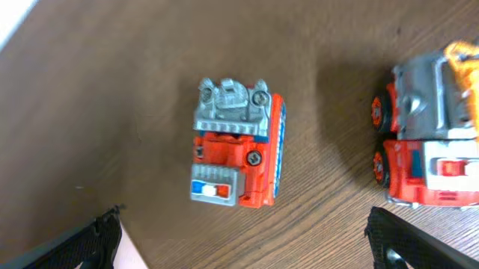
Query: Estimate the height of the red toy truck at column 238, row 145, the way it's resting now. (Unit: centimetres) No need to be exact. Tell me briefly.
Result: It stands 9 centimetres high.
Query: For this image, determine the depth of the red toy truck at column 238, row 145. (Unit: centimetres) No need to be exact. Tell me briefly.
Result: It's roughly 17 centimetres from the lens.
